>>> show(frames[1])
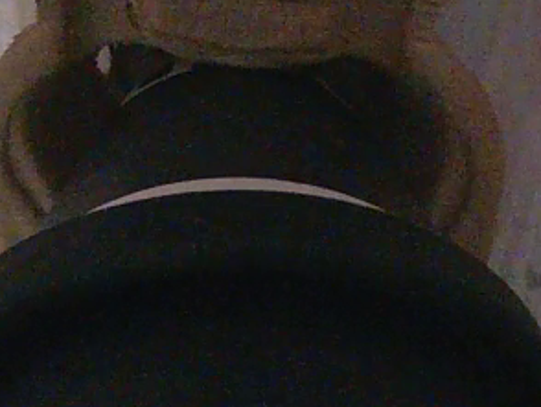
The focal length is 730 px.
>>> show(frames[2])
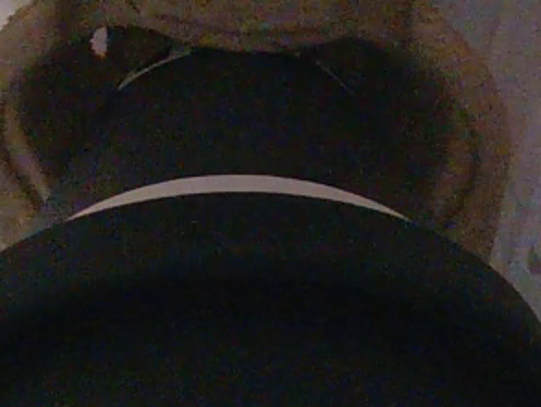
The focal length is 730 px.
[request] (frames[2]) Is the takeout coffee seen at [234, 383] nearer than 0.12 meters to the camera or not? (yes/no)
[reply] yes
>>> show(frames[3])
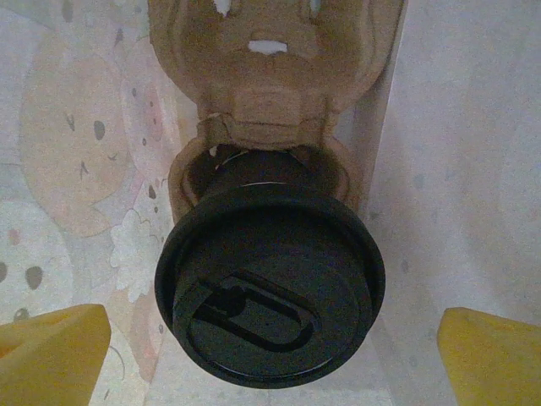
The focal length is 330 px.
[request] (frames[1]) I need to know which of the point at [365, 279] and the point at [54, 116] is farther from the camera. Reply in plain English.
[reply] I'd go with the point at [54, 116].
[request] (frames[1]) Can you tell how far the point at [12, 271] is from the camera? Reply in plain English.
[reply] Looks like 0.076 meters.
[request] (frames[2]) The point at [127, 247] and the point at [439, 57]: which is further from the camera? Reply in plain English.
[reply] That would be the point at [439, 57].
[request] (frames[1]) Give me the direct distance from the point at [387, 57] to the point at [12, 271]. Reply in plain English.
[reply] About 0.083 meters, straight-line.
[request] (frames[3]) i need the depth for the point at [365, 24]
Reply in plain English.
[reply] About 0.141 meters from the camera.
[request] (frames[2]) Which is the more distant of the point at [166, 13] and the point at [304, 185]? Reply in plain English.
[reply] The point at [166, 13], I'd say.
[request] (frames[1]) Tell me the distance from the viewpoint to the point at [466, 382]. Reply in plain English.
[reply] It's roughly 0.076 meters from the lens.
